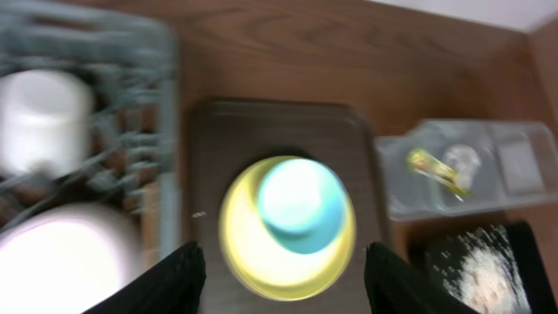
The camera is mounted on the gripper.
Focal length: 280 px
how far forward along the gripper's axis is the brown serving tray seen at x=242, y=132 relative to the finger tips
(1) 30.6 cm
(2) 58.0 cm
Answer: (1)
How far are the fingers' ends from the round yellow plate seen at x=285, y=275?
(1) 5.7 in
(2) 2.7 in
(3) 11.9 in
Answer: (3)
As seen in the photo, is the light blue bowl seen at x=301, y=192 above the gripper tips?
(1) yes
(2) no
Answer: (1)
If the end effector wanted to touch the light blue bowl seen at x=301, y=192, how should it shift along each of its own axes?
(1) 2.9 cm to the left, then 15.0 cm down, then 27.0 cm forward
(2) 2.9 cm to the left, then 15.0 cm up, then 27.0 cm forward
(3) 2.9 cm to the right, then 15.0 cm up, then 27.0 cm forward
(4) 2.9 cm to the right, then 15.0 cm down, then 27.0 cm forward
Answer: (4)
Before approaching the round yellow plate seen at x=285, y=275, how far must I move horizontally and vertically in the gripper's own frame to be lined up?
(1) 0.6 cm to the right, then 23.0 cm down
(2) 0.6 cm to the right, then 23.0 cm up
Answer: (1)
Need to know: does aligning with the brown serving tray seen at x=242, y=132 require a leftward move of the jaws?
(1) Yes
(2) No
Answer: (1)
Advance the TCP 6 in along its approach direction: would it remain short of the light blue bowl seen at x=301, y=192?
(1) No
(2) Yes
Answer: (2)
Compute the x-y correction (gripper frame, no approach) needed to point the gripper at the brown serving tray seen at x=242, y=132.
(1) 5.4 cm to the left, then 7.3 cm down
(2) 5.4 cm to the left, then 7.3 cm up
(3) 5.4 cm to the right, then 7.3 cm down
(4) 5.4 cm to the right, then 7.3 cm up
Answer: (1)
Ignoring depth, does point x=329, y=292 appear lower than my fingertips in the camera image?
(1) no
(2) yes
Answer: (2)
